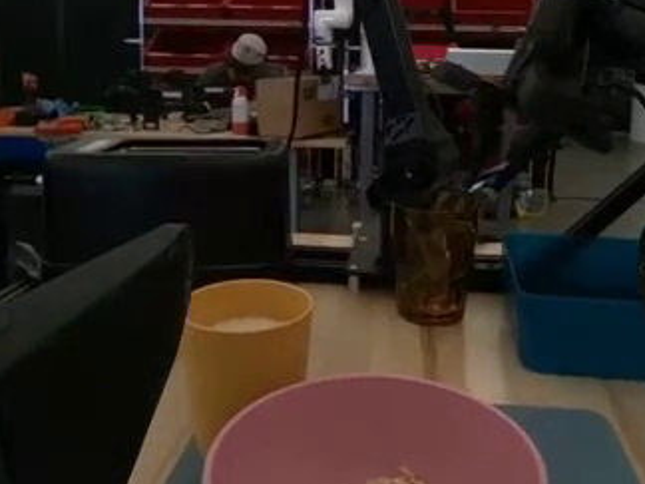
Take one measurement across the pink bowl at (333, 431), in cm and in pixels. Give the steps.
True size ≈ 14.6 cm
Edge pixels: (217, 437), (526, 437)
Apparent size = 526 - 217 = 309 px
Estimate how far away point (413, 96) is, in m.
0.67
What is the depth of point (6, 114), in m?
2.96
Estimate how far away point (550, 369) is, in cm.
51.9
